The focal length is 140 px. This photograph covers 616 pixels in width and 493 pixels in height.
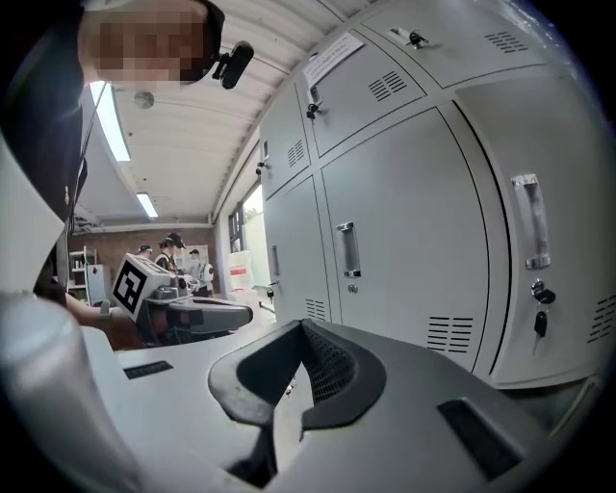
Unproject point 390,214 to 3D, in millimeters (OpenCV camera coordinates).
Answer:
(136, -52, 216)

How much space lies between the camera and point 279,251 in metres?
0.471

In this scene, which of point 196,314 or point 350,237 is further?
point 350,237

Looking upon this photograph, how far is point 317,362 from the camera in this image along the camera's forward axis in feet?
0.275

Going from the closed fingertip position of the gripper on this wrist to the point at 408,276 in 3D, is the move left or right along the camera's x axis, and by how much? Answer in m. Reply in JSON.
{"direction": "right", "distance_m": 0.166}

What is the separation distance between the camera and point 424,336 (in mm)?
171

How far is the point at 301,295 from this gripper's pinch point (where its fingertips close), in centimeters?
30.4

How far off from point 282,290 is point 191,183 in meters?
2.840

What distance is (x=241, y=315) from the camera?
6.57 inches

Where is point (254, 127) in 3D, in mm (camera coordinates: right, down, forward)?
(-601, -1368, 1352)

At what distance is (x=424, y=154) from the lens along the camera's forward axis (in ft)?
0.531

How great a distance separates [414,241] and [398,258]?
3.6cm

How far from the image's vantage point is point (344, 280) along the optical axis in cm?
29.1

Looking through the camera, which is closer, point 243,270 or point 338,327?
point 338,327

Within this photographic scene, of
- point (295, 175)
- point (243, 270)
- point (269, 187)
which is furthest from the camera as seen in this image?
point (243, 270)

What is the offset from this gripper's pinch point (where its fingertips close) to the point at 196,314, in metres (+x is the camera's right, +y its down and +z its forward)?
(-0.120, 0.026, 0.029)

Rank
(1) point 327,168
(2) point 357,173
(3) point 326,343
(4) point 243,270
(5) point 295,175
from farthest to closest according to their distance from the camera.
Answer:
(4) point 243,270 → (5) point 295,175 → (1) point 327,168 → (2) point 357,173 → (3) point 326,343

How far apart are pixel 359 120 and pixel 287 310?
0.548 metres

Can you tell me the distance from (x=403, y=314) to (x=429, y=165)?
23.6 centimetres

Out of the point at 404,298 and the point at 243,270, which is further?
the point at 243,270

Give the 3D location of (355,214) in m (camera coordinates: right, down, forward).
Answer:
(0.092, -0.061, 0.264)

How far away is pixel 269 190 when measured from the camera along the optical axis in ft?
1.661

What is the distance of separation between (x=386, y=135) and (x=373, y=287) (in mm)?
273

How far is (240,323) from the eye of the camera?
16.5cm

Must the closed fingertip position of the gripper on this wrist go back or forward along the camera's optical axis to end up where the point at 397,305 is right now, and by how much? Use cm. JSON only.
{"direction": "forward", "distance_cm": 10.4}

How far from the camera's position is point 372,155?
226mm

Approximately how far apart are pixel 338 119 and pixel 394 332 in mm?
450
